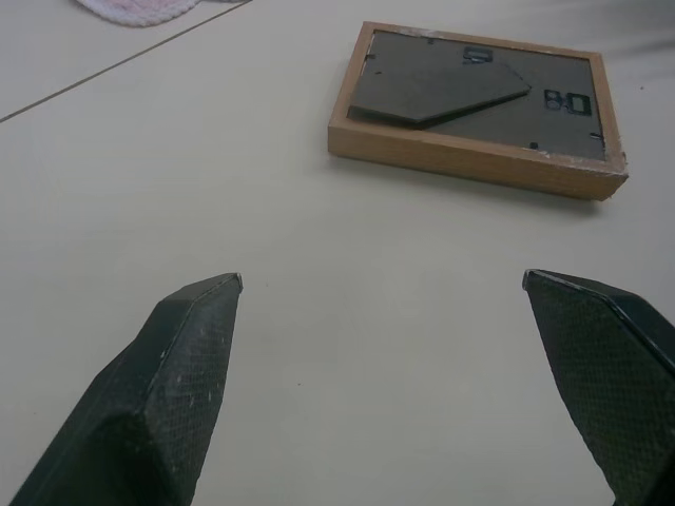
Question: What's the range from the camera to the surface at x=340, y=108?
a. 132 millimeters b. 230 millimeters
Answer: b

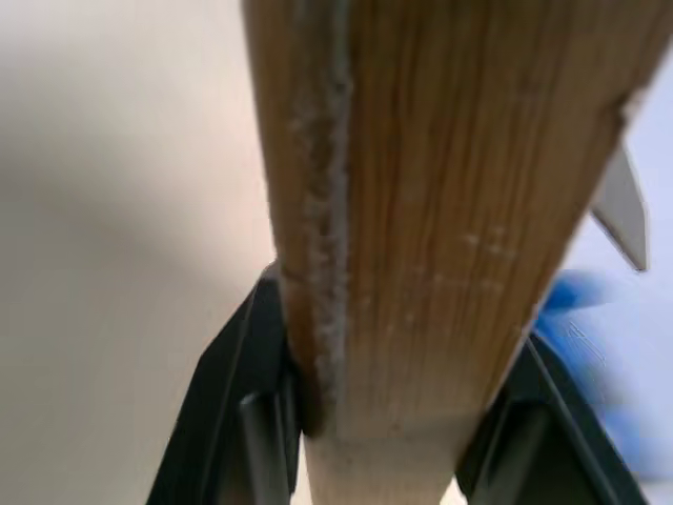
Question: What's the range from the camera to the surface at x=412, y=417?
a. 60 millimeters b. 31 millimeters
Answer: a

